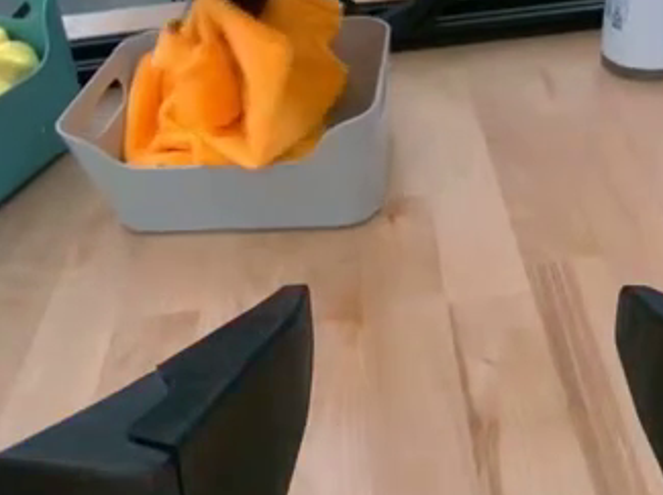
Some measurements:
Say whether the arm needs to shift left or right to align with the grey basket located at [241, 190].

left

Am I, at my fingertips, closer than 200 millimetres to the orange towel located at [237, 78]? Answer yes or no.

no

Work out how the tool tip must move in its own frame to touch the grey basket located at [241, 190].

left 112 millimetres / down 68 millimetres / forward 282 millimetres

